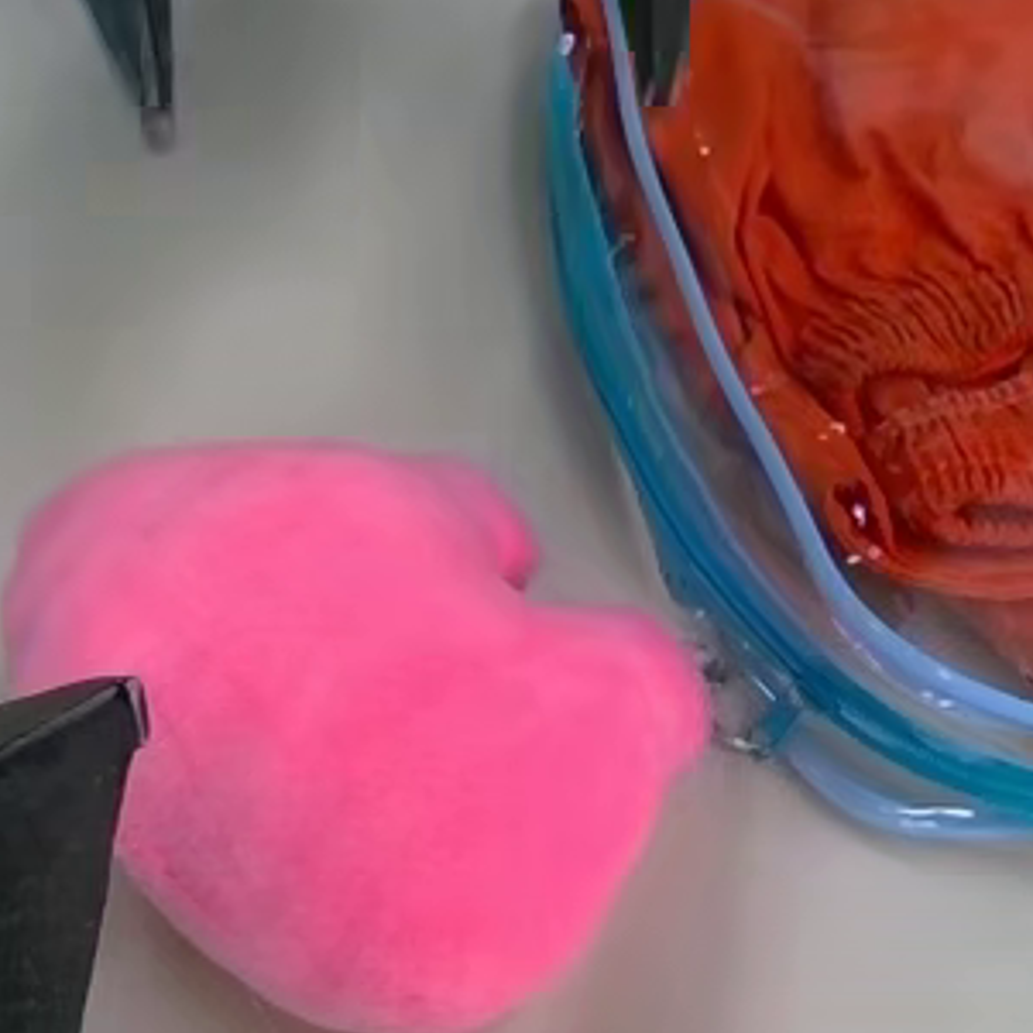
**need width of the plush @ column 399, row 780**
My estimate is 9 cm.

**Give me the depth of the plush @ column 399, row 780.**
The depth is 16 cm.

